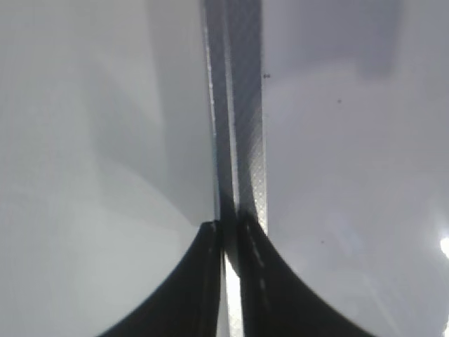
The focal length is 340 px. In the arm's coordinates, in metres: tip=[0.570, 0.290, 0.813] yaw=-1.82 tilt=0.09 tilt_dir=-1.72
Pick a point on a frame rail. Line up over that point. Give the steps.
Frame rail: at (238, 105)
Where the gripper would land: (223, 205)
Gap right in the picture ≈ 0.005 m
Gap up in the picture ≈ 0.046 m
Picture right, in the arm's axes = (cos(yaw), sin(yaw)) = (cos(-1.82), sin(-1.82)) = (-0.247, -0.969)
Picture up, in the arm's axes = (-sin(yaw), cos(yaw)) = (0.969, -0.247)
Move = gap right × picture right + gap up × picture up = 0.005 × (-0.247, -0.969) + 0.046 × (0.969, -0.247) = (0.043, -0.016) m
New position = tip + move = (0.570, 0.290) + (0.043, -0.016) = (0.613, 0.274) m
Length of the move = √(0.043² + (-0.016)²) = 0.046 m
Lined up before the move (within 0.02 m)? 0.046 ≥ 0.02, so no
